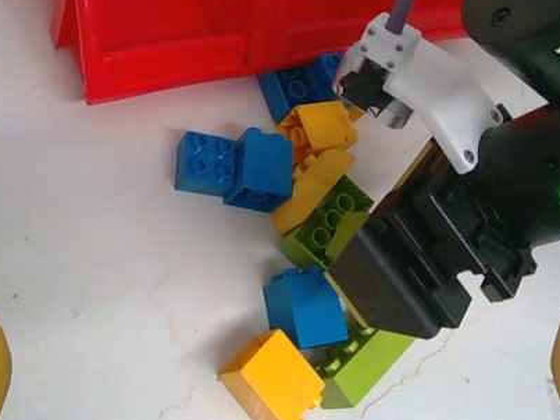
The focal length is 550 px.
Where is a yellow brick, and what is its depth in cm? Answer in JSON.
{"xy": [317, 127], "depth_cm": 35.5}
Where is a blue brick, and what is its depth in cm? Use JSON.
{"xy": [261, 182], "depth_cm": 31.9}
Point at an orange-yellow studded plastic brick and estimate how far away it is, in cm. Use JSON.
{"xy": [277, 387], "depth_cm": 27.3}
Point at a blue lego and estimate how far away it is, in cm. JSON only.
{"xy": [305, 308], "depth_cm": 29.7}
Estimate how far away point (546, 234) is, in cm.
22.3
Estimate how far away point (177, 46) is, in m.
0.317
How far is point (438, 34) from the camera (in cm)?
45.7
